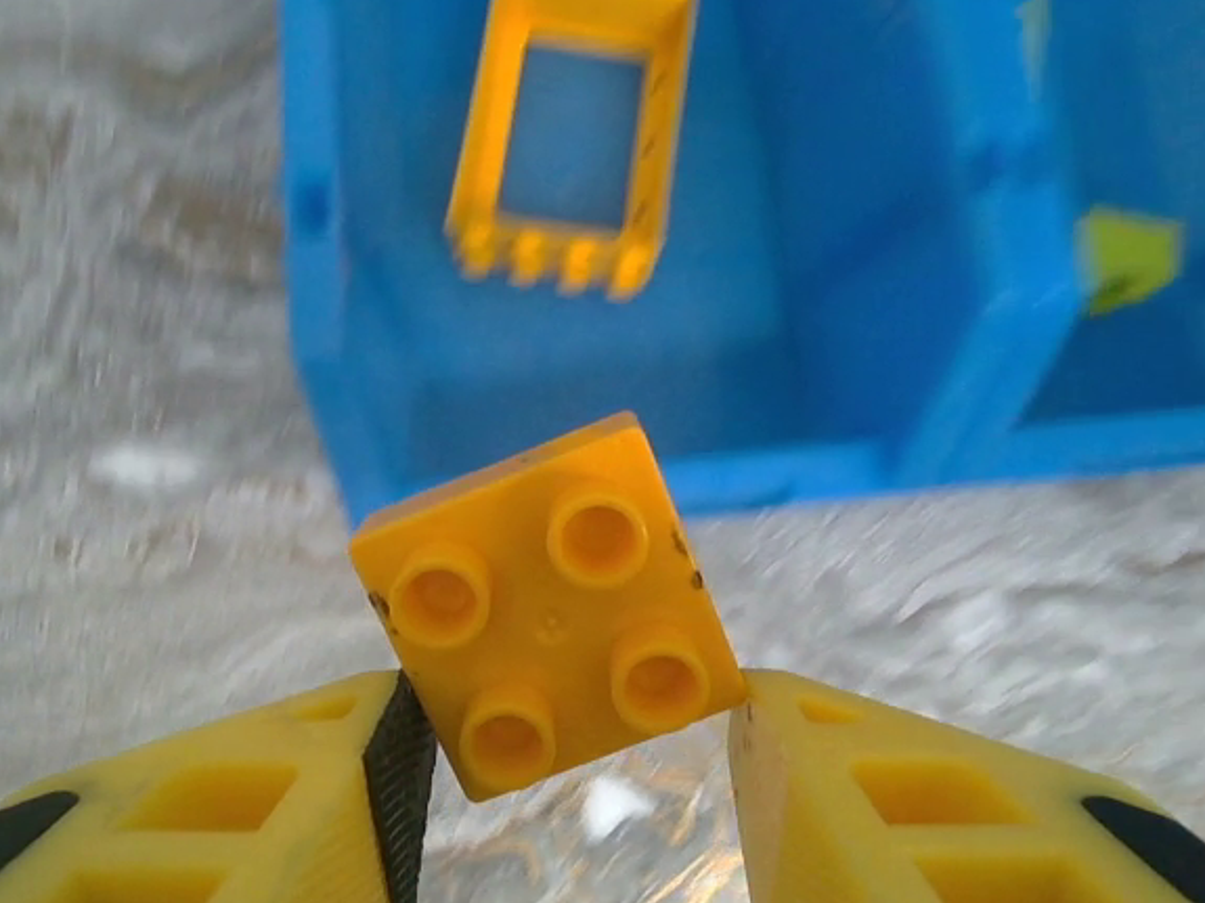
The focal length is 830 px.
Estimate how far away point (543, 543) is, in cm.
8.0
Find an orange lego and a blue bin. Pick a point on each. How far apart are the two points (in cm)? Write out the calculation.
Orange lego: at (537, 591), depth ~ 8.1 cm
Blue bin: at (858, 321), depth ~ 22.7 cm
Gap in the image plane ~ 9.4 cm
Depth gap = 22.7 - 8.1 = 14.6 cm
Distance = sqrt(gap in the image plane**2 + depth gap**2) = sqrt(9.4**2 + 14.6**2) = 17.4 cm
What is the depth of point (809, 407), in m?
0.26
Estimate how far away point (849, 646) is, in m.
0.27
